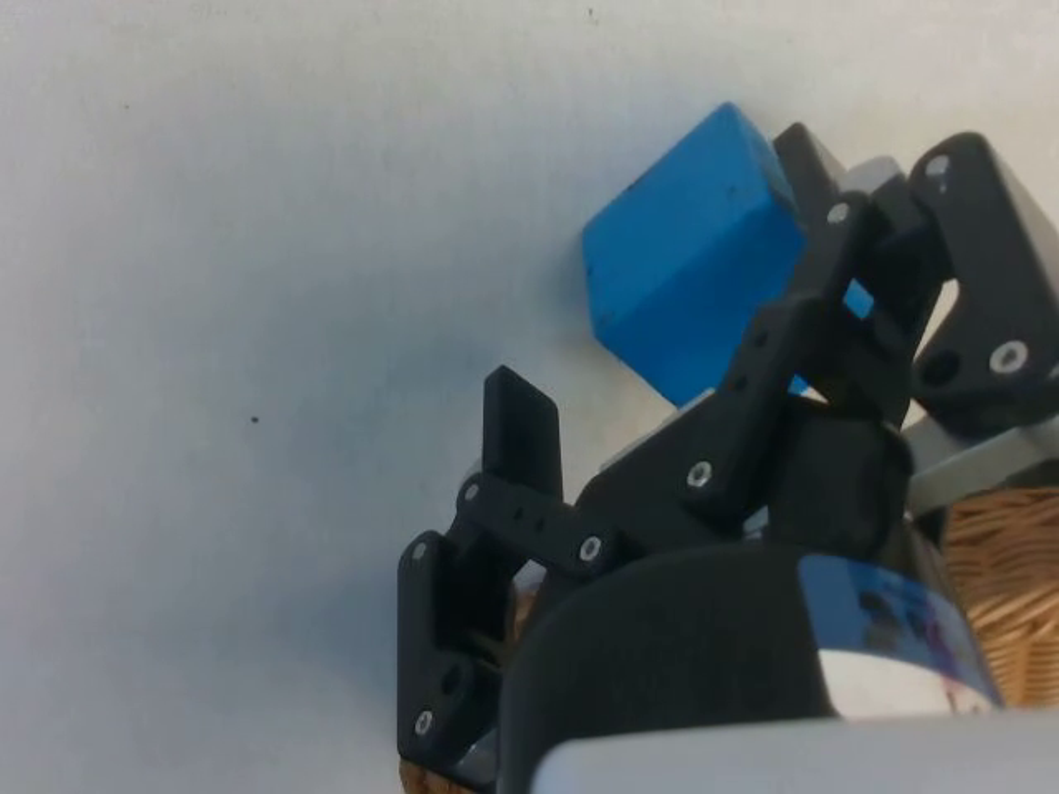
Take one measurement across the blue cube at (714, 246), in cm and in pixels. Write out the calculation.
Real size ≈ 5.3 cm
Opposite edges: (604, 345), (787, 182)
Size in pixels = √((787 - 604)² + (345 - 182)²) = 245 px
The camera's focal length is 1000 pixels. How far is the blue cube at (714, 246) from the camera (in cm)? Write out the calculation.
Distance = focal length · real size / size in pixels = 1000 · 5.3 / 245 = 21.6 cm
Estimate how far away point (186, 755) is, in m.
0.422
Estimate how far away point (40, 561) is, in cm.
34.7
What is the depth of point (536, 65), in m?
0.240
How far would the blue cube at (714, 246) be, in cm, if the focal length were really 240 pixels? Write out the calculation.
Distance = focal length · real size / size in pixels = 240 · 5.3 / 245 = 5.2 cm
